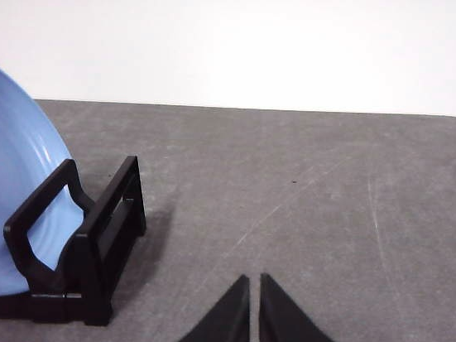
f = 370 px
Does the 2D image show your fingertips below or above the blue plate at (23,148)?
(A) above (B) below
B
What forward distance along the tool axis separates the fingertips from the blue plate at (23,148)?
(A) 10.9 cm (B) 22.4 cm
B
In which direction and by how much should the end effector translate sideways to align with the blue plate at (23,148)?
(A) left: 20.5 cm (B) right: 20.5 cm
A
